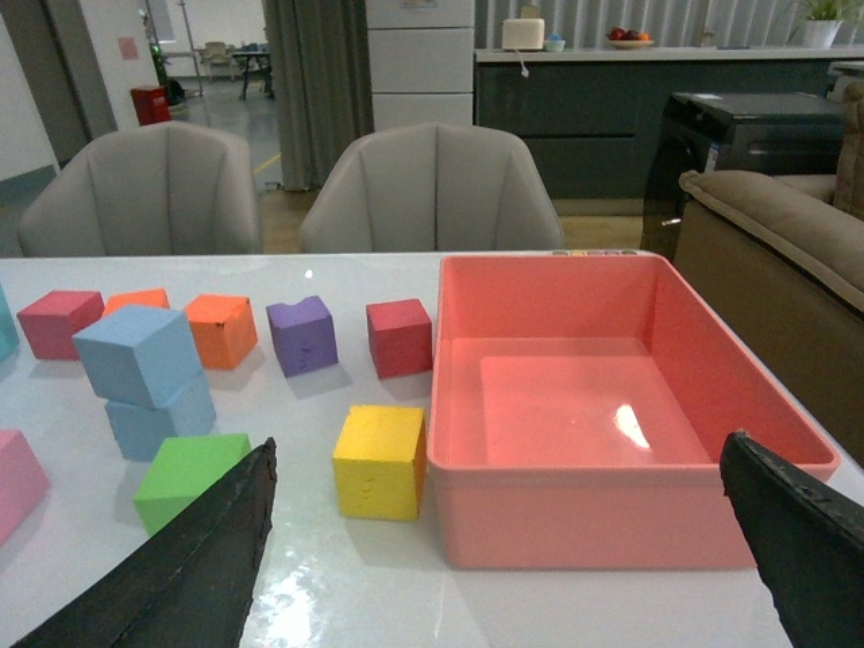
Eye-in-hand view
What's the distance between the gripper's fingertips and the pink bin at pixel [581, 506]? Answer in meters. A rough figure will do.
0.26
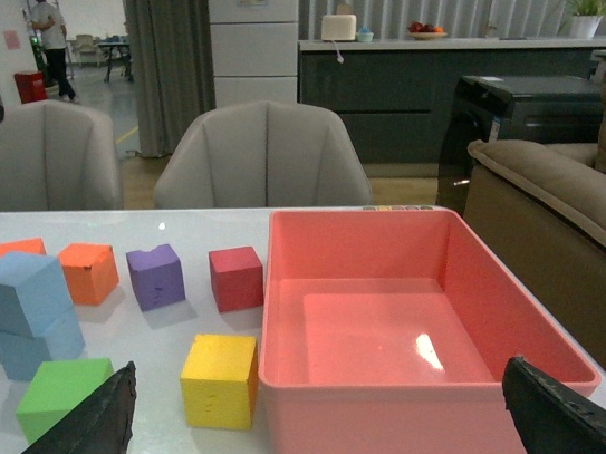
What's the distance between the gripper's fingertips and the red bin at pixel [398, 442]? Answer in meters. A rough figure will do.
0.29
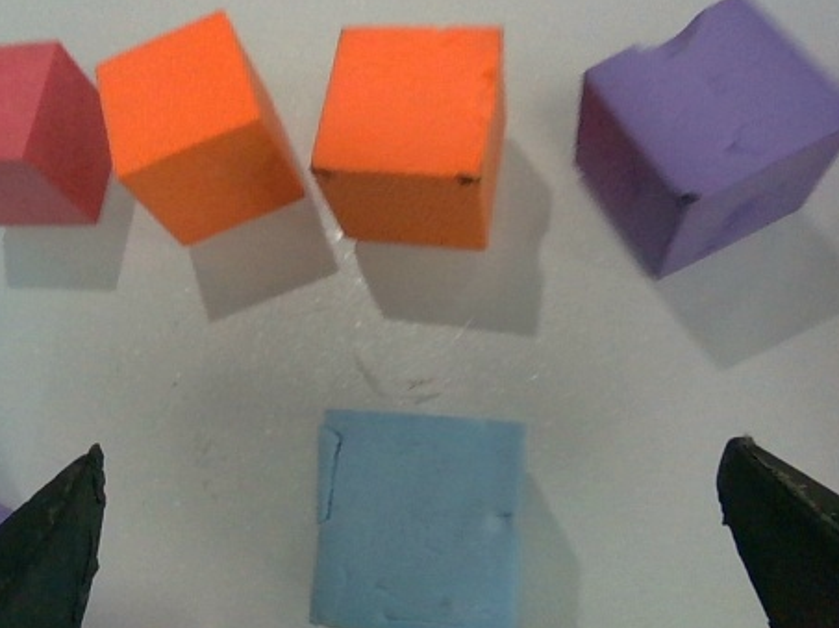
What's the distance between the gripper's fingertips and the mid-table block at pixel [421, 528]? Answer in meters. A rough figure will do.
0.11
